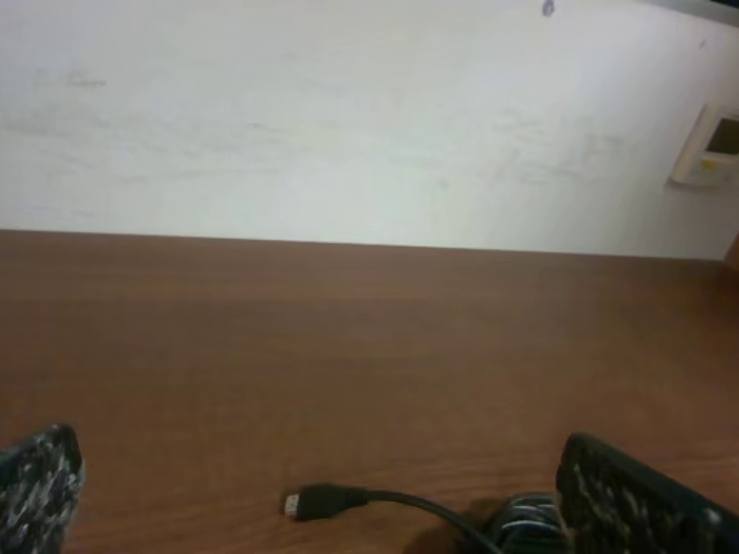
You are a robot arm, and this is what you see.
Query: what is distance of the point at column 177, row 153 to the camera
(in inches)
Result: Its depth is about 21.8in.
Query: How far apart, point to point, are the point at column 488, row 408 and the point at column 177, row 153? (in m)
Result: Just about 0.426m.
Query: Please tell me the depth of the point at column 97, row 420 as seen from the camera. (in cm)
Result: It's roughly 32.7cm from the lens.
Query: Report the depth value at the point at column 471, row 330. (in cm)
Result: 55.4cm from the camera.
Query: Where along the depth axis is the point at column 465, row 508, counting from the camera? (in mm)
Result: Looks like 338mm.
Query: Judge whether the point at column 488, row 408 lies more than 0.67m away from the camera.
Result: No
